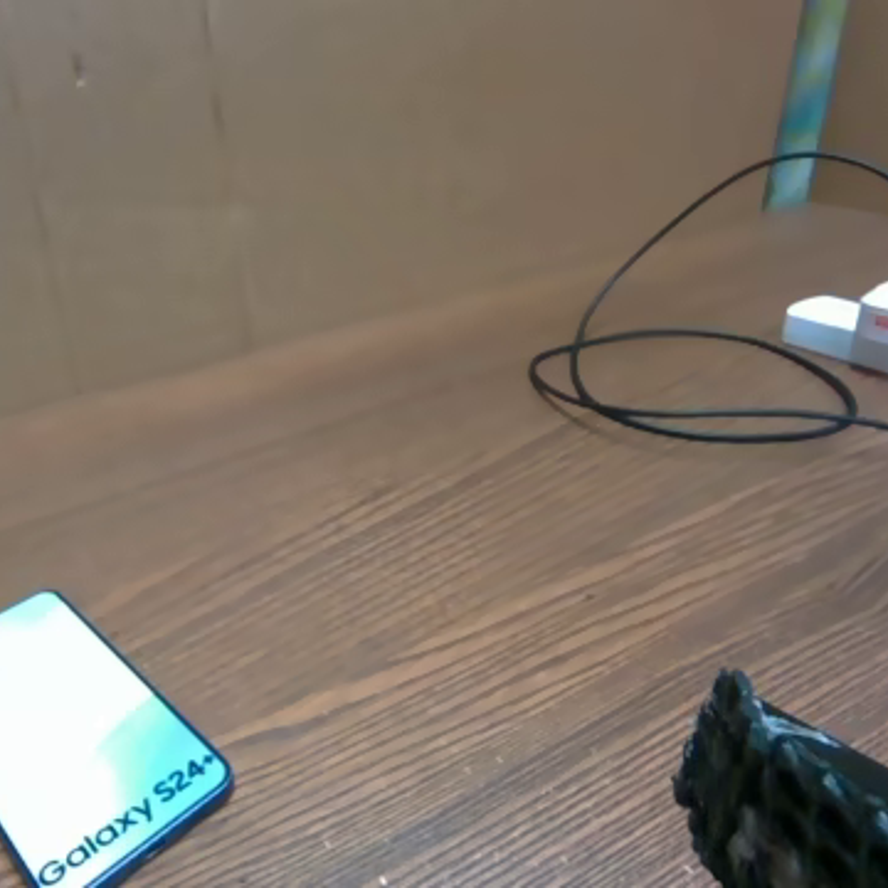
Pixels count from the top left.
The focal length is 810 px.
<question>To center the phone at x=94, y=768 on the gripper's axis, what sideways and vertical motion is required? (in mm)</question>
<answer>83 mm to the left / 160 mm down.</answer>
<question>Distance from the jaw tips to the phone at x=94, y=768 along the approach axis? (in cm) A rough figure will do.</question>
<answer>About 14 cm.</answer>
